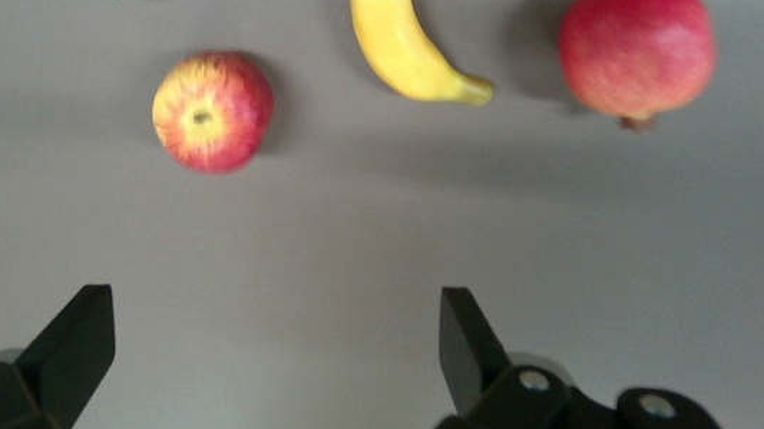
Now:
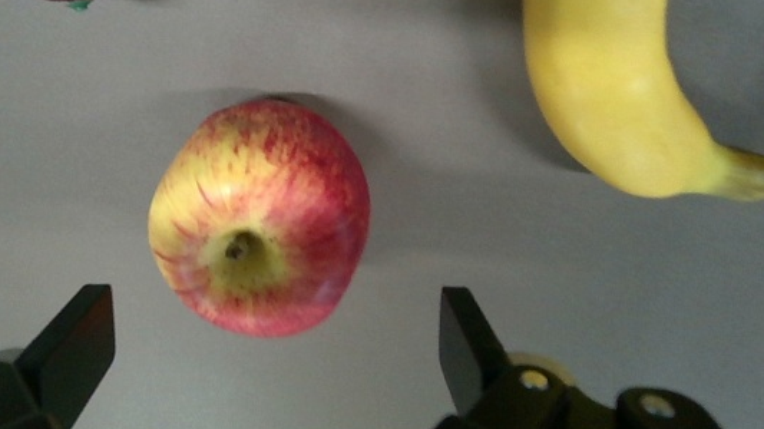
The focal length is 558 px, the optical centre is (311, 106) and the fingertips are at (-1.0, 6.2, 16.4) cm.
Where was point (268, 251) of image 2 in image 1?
[215, 119]
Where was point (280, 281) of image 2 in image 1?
[221, 135]
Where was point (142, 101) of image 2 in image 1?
[147, 55]
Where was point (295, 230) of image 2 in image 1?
[228, 107]
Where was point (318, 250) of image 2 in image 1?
[240, 118]
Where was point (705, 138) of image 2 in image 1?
[444, 66]
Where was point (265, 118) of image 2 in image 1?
[215, 54]
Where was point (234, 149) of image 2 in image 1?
[198, 67]
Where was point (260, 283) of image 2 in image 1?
[211, 136]
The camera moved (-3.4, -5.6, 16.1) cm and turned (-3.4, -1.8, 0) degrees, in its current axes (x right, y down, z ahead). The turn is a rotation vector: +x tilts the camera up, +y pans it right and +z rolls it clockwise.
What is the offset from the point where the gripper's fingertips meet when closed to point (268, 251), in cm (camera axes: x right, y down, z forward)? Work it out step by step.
Same point in image 1: (215, 119)
Lens distortion: small
Corrected for the turn = (215, 119) rotated by (3.4, 1.8, 0) degrees = (233, 86)
Disparity in y = 86 - 251 = -165 px
Pixels from centre = 86 - 106 = -20 px
Depth = (focal length * move down - pixels from centre * move ahead) / disparity = (558 * (-5.6) - (-20) * 16.1) / (-165) = (-3124.8 - (-322)) / (-165) = -2802.8 / (-165) = 17.0 cm
Right of the camera = (x - centre x) * depth / focal length = (268 - 311) * 17.0 / 558 = -1.3 cm
Down from the camera = (y - centre y) * depth / focal length = (251 - 106) * 17.0 / 558 = 4.4 cm
Offset = (right, down, depth) - fingertips = (-1.3, 4.4, 17.0) - (-1.0, 6.2, 16.4) = (-0.3, -1.8, 0.6) cm
Between the fingers? maybe
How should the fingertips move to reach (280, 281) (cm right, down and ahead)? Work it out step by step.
Same point in image 1: (221, 135)
Lens distortion: small
Corrected for the turn = (221, 135) rotated by (3.4, 1.8, 0) degrees = (239, 102)
Disparity in y = 102 - 281 = -179 px
Pixels from centre = 102 - 106 = -4 px
Depth = (focal length * move down - pixels from centre * move ahead) / disparity = (558 * (-5.6) - (-4) * 16.1) / (-179) = (-3124.8 - (-64.4)) / (-179) = -3060.4 / (-179) = 17.1 cm
Right of the camera = (x - centre x) * depth / focal length = (280 - 311) * 17.1 / 558 = -1.0 cm
Down from the camera = (y - centre y) * depth / focal length = (281 - 106) * 17.1 / 558 = 5.4 cm
Offset = (right, down, depth) - fingertips = (-1.0, 5.4, 17.1) - (-1.0, 6.2, 16.4) = (0.0, -0.8, 0.7) cm
Between the fingers? maybe
